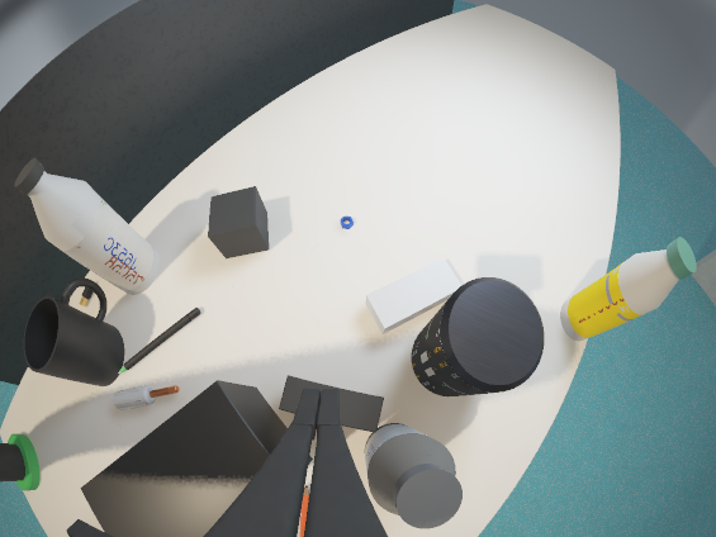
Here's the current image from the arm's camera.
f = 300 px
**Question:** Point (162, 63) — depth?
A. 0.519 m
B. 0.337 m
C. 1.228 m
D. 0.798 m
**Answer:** B

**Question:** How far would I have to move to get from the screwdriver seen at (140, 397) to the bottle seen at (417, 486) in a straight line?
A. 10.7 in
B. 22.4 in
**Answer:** A

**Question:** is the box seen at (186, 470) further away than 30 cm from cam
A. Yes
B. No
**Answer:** B

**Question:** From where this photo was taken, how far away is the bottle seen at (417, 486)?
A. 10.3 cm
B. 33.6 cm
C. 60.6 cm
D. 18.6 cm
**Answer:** A

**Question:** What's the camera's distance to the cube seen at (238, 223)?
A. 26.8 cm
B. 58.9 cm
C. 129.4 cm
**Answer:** A

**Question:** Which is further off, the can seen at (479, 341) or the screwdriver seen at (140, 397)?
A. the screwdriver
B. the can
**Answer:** A

